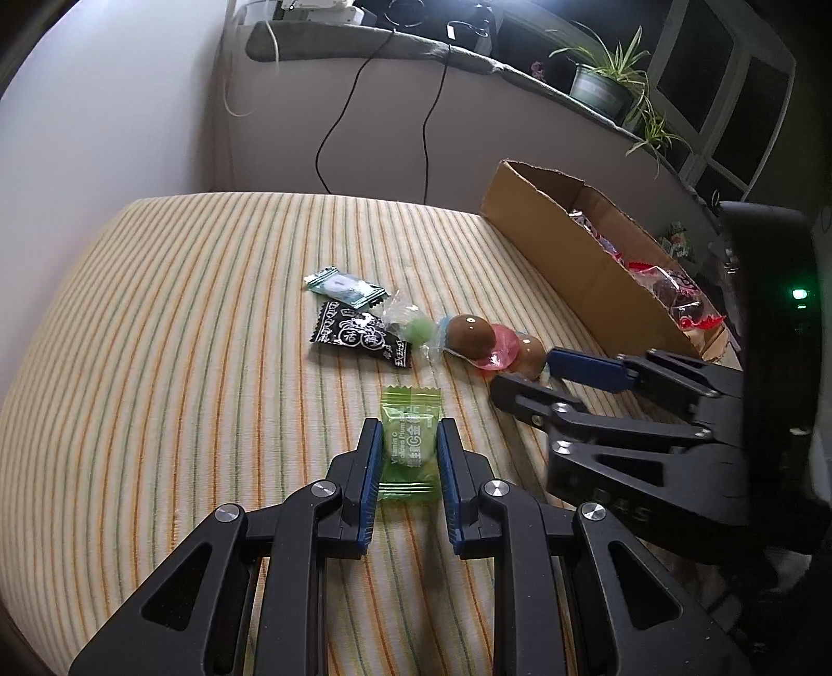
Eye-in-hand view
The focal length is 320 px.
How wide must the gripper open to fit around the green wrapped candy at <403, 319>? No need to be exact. Roughly 32 mm
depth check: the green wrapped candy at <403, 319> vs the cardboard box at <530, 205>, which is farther The cardboard box
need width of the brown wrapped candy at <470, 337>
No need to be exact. Roughly 27 mm
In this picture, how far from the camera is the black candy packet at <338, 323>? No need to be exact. Roughly 155 mm
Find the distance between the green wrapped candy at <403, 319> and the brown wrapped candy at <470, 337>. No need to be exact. Roughly 36 mm
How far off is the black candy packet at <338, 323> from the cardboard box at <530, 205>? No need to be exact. Roughly 194 mm
